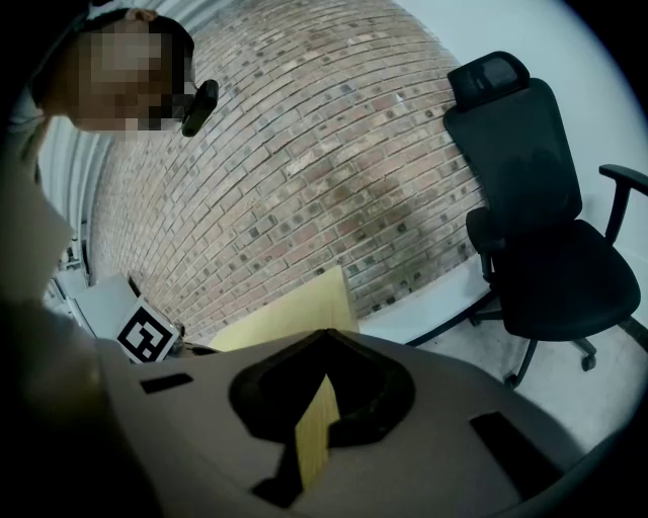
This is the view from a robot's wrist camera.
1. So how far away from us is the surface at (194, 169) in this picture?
519 millimeters
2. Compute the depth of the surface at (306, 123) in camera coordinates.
466 millimeters
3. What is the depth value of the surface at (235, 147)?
495 millimeters
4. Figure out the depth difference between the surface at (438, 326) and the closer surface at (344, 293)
348 millimeters
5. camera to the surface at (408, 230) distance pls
577 millimeters
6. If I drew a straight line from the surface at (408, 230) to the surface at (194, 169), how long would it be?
984 millimeters
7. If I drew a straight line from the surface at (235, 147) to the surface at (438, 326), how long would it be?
1258 millimeters
